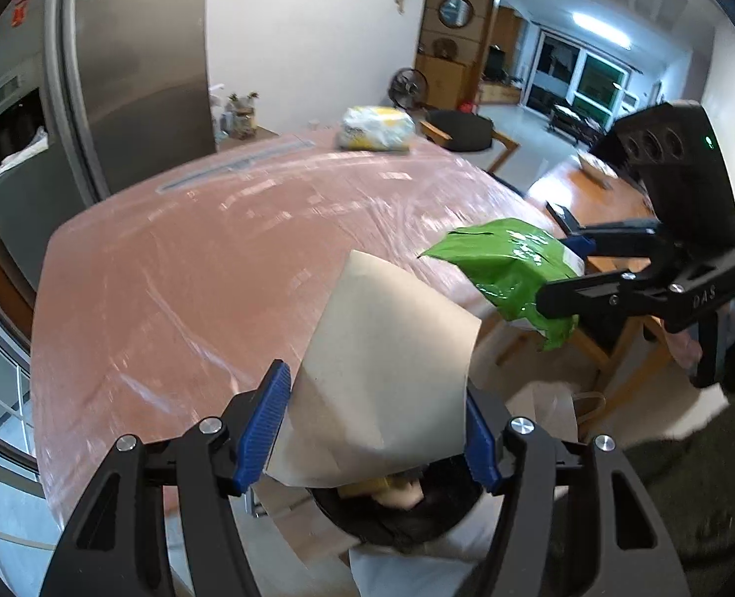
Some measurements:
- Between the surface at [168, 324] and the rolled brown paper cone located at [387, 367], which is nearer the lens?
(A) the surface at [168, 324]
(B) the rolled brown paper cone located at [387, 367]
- (B) the rolled brown paper cone located at [387, 367]
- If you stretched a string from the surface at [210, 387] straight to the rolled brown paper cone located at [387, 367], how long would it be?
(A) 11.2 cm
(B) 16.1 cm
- (B) 16.1 cm
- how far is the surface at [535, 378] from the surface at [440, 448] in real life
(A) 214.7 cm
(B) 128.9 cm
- (B) 128.9 cm
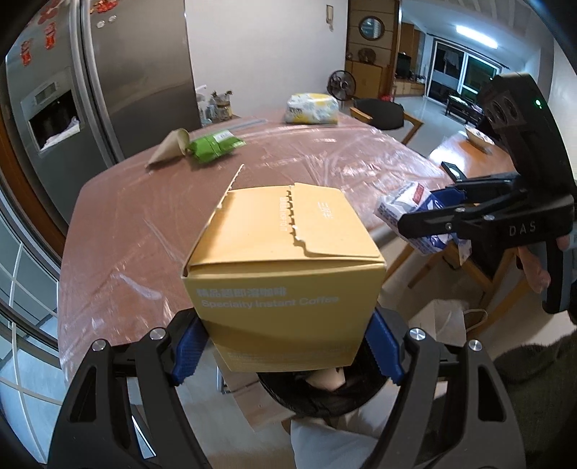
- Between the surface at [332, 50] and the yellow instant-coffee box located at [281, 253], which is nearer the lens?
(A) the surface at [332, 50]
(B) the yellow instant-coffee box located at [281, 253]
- (B) the yellow instant-coffee box located at [281, 253]
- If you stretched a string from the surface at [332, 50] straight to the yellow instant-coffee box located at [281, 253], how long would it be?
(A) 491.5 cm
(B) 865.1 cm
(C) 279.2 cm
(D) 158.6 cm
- (C) 279.2 cm
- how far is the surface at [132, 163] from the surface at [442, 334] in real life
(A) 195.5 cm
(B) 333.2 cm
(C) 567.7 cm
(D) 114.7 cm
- (D) 114.7 cm
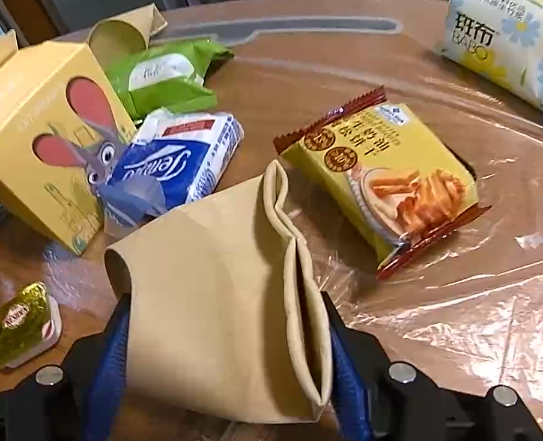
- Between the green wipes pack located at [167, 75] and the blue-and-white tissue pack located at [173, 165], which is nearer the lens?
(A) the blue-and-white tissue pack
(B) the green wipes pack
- (A) the blue-and-white tissue pack
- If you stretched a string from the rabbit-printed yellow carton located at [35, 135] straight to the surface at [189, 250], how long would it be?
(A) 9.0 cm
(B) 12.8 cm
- (A) 9.0 cm
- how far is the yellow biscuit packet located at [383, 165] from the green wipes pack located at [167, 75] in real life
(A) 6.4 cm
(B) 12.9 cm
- (B) 12.9 cm
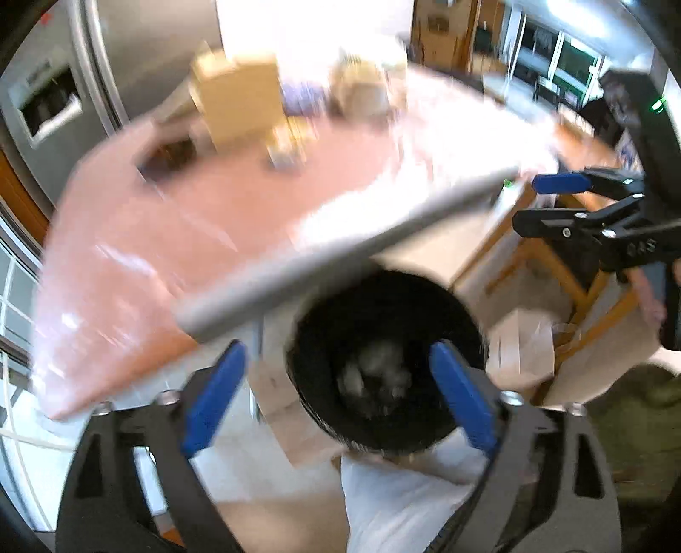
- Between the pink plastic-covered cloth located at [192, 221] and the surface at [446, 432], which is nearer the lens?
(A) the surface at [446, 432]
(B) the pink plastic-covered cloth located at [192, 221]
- (B) the pink plastic-covered cloth located at [192, 221]
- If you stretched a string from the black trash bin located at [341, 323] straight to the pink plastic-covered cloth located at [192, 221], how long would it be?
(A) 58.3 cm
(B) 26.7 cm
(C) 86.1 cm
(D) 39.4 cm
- (B) 26.7 cm
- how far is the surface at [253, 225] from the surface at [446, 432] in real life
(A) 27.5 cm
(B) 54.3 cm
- (A) 27.5 cm
